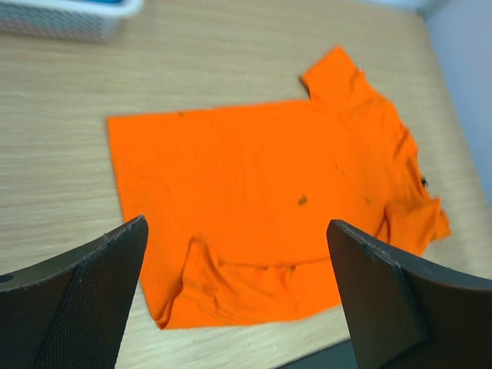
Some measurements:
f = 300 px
Horizontally, the basket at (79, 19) is offset from the gripper to the left.
The axial distance from the jaws to the orange cloth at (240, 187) is 21.8 cm.
The image puts the basket at a depth of 36.7 cm.
